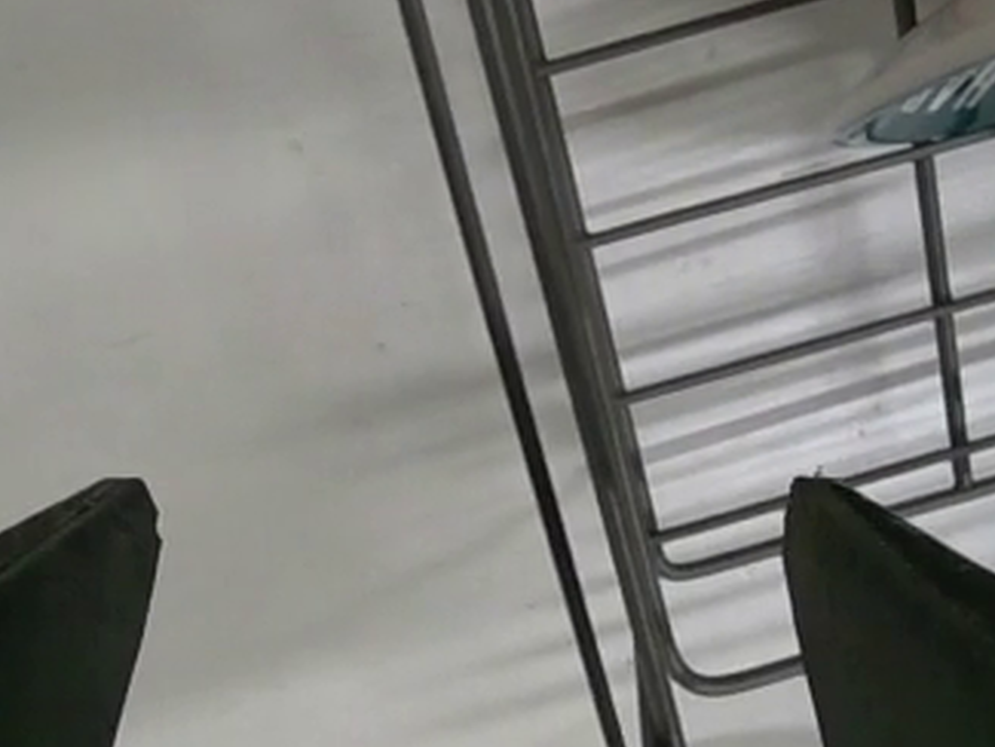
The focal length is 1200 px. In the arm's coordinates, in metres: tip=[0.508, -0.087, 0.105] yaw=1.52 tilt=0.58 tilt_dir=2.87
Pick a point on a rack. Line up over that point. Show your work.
Rack: at (978, 460)
Spot straight below the gripper: (415, 316)
Gap right in the image: about 0.120 m
Gap up in the image: about -0.040 m
Image right, in the arm's axes = (cos(yaw), sin(yaw)) = (cos(1.52), sin(1.52)) = (0.051, 0.999)
Image up, in the arm's axes = (-sin(yaw), cos(yaw)) = (-0.999, 0.051)
Move = gap right * image right + gap up * image up = 0.120 * (0.051, 0.999) + (-0.040) * (-0.999, 0.051) = (0.046, 0.118) m
Goal = tip + move = (0.508, -0.087) + (0.046, 0.118) = (0.554, 0.031) m
Length of the move = sqrt(0.046^2 + 0.118^2) = 0.127 m
Lined up before moving (within 0.02 m)? 0.127 >= 0.02, so no
